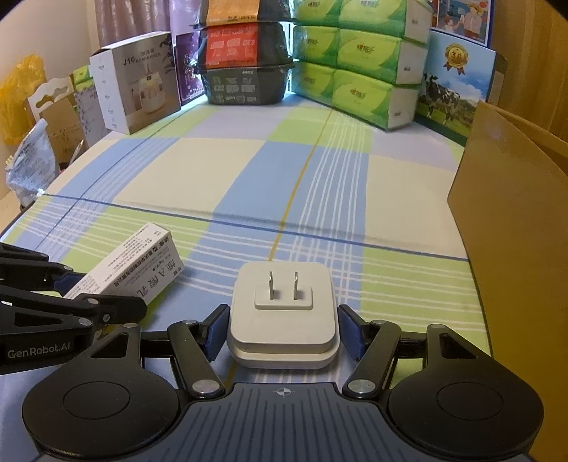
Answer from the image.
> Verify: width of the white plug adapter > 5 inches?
no
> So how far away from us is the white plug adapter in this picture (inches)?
4.8 inches
